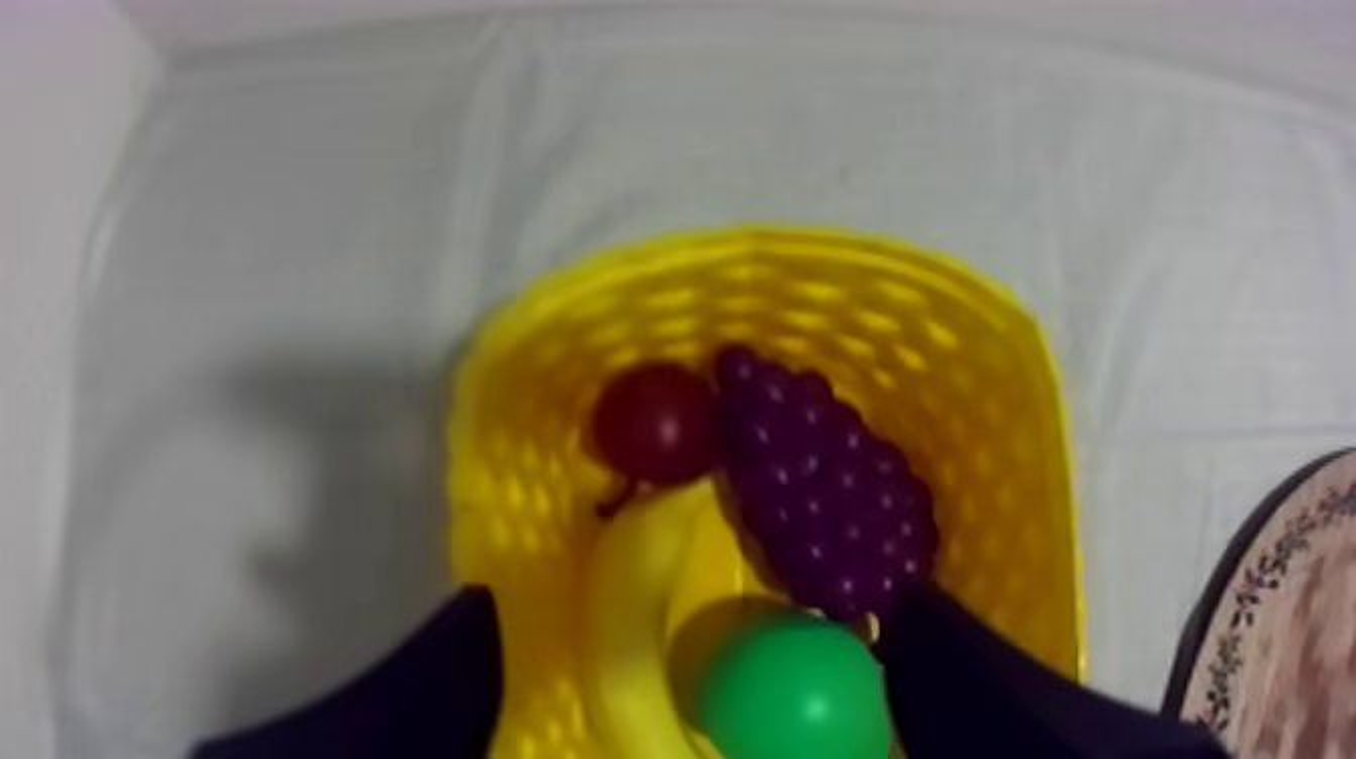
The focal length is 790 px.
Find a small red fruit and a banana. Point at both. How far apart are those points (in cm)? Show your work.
Small red fruit: at (652, 420), depth ~ 29.8 cm
Banana: at (636, 608), depth ~ 29.3 cm
Offset across the image ~ 7.3 cm
Depth offset = 29.8 - 29.3 = 0.5 cm
Total distance = sqrt(offset across the image**2 + depth offset**2) = sqrt(7.3**2 + 0.5**2) = 7.3 cm
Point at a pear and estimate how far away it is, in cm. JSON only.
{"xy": [792, 685], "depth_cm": 25.9}
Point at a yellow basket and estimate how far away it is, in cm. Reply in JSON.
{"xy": [971, 364], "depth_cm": 25.3}
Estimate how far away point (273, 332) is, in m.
0.355
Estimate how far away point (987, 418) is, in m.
0.254
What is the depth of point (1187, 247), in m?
0.355
